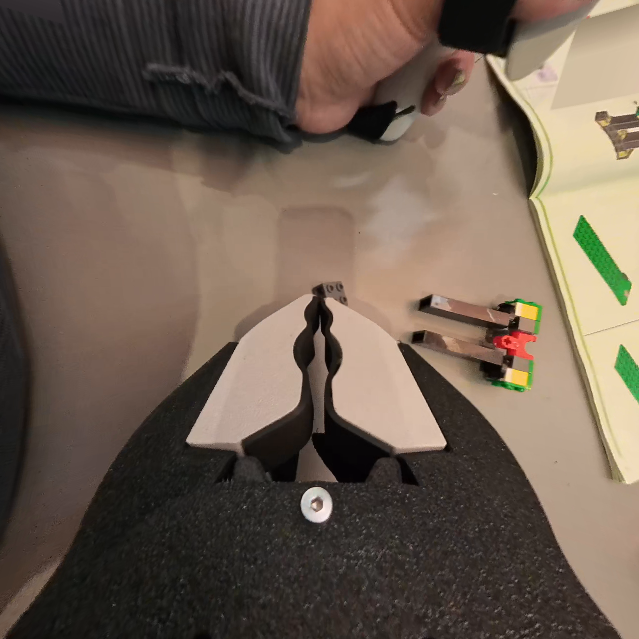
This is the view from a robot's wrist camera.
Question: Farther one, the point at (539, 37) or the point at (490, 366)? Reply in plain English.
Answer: The point at (490, 366), it's more distant.

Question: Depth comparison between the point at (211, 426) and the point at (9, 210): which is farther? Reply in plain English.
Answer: It would be the point at (9, 210).

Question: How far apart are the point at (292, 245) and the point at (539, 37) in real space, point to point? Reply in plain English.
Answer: That's roughly 127 millimetres.

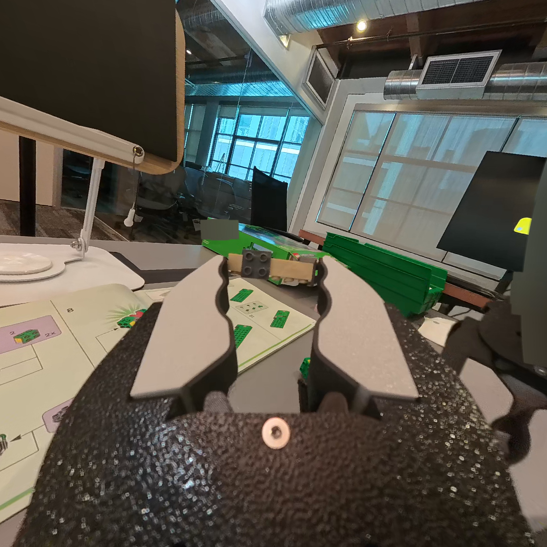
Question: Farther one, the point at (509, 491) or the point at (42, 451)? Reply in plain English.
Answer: The point at (42, 451), it's more distant.

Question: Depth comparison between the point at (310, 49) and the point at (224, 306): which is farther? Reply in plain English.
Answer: It would be the point at (310, 49).

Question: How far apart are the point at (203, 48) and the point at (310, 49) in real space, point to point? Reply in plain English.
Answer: That's roughly 2078 millimetres.

